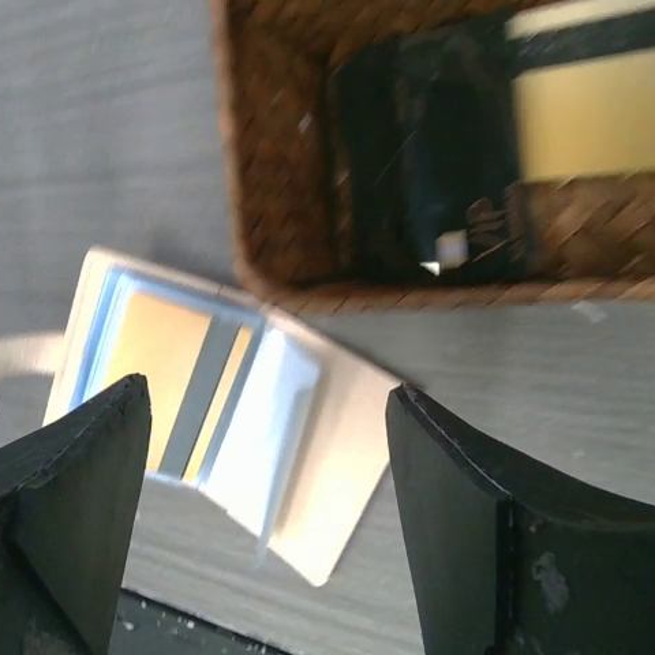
Lining my fingers up with the brown woven divided basket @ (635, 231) takes a sideways move of 0.12 m right.
Looking down the gripper's axis, the fingertips are behind the brown woven divided basket by 0.07 m.
